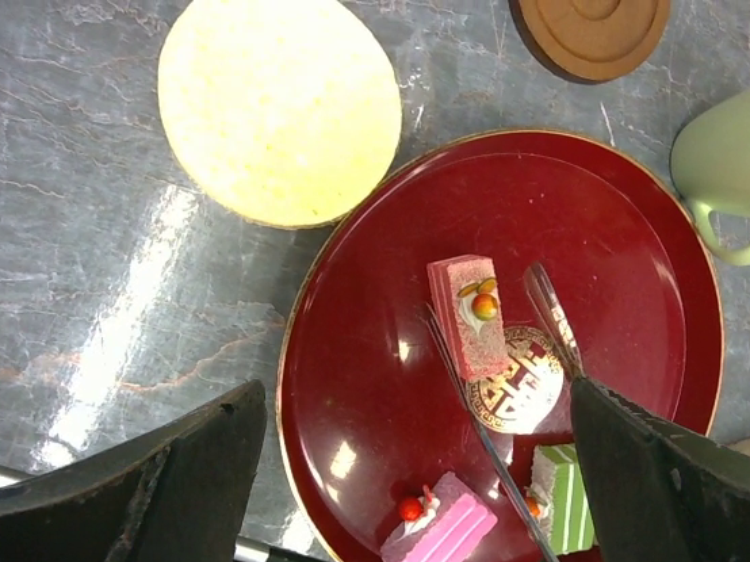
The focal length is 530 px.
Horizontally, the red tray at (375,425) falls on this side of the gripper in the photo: left
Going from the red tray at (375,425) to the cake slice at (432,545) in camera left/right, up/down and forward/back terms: 3.4 centimetres to the right, 6.9 centimetres down and 0.6 centimetres back.
